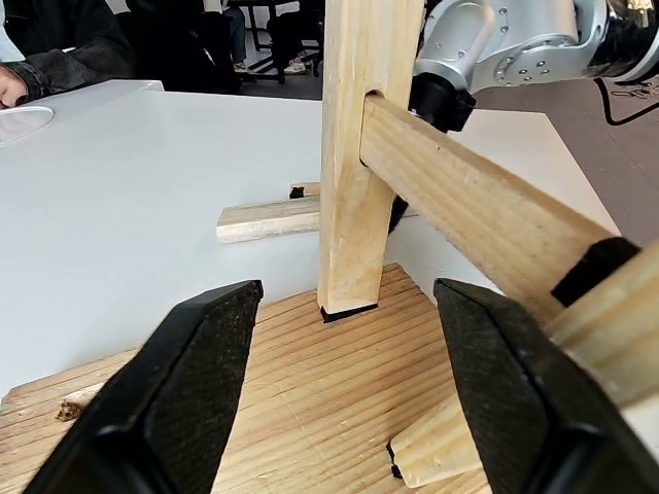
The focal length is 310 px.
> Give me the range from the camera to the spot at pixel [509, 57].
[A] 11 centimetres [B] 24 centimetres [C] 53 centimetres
[B] 24 centimetres
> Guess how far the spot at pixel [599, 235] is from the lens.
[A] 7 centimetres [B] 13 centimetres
[A] 7 centimetres
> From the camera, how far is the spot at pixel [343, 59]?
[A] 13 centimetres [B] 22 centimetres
[A] 13 centimetres
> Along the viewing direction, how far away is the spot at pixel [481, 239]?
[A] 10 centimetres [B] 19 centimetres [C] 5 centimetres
[A] 10 centimetres
